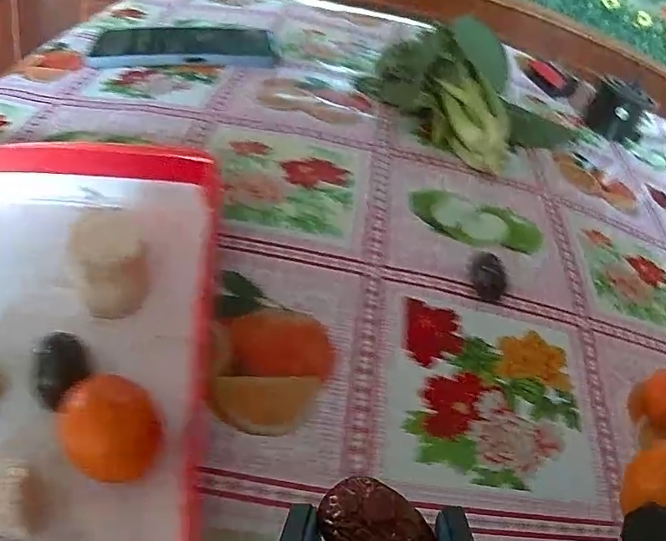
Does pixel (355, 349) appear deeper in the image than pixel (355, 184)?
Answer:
no
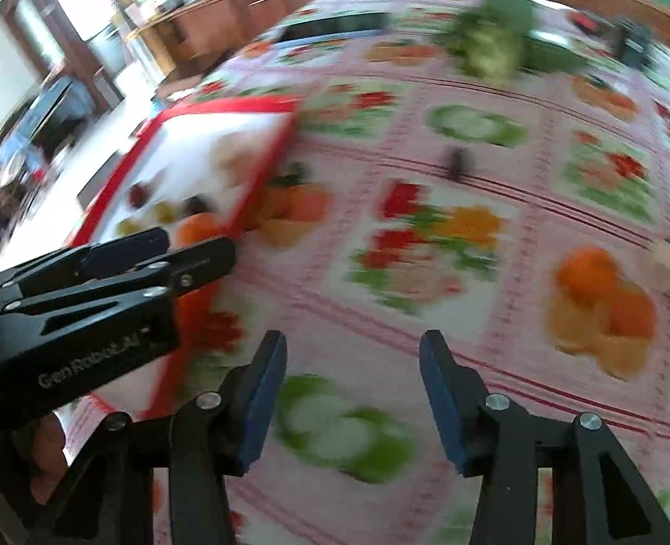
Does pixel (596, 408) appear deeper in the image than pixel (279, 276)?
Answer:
no
